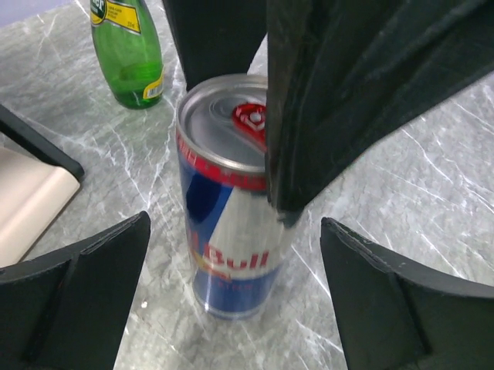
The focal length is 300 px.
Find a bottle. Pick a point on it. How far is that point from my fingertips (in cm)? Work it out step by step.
Where the fingertips would meet: at (233, 222), depth ≈ 14.9 cm
Bottle: at (126, 42), depth ≈ 29.7 cm
Forward = object depth - fingertip depth = 29.7 - 14.9 = 14.8 cm
Right of the fingertips ≈ -11.3 cm
Down from the fingertips ≈ -16.2 cm
Total distance = √(forward² + right² + down²) = √(14.8² + (-11.3)² + (-16.2)²) = 24.7 cm
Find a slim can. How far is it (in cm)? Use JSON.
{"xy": [239, 238], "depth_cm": 10.8}
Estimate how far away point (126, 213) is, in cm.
28.9
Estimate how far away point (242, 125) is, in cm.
9.6
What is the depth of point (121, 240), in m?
0.12
